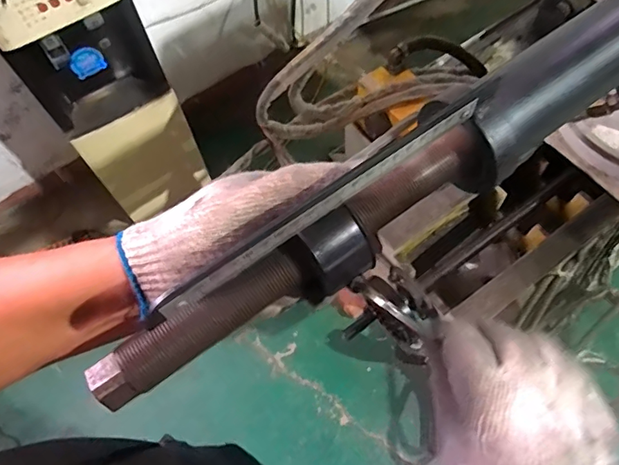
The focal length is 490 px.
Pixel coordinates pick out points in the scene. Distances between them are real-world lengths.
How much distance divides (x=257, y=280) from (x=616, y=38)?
0.301 m

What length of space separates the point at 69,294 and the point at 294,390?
126.6 centimetres

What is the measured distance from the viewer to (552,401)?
270 mm

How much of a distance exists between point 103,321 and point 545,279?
1.023 m

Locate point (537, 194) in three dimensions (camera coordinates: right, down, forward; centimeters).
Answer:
(49.2, -8.1, 105.3)

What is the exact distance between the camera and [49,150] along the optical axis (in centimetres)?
158.4

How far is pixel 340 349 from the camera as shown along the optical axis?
1544mm

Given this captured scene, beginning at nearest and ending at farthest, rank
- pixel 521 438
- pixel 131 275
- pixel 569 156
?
pixel 521 438 < pixel 131 275 < pixel 569 156

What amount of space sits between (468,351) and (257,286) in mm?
127

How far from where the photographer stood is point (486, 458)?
26.2cm

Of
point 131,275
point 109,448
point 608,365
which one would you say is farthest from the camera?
point 608,365

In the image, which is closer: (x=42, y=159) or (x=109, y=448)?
(x=109, y=448)

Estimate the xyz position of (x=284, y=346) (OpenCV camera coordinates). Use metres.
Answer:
(-0.078, 0.359, 1.543)

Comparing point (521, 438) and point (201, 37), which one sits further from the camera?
point (201, 37)

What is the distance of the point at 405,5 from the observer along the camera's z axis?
2.098 metres

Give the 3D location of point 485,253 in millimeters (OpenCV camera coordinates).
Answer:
(397, 47, 1100)

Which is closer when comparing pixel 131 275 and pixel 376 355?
pixel 131 275

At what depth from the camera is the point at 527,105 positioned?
0.325 meters

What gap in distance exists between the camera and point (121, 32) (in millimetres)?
1197

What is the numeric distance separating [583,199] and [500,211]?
168mm

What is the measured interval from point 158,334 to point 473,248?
0.863m

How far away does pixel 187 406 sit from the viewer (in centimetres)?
146.7

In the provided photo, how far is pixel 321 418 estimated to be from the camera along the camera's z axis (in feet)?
4.711
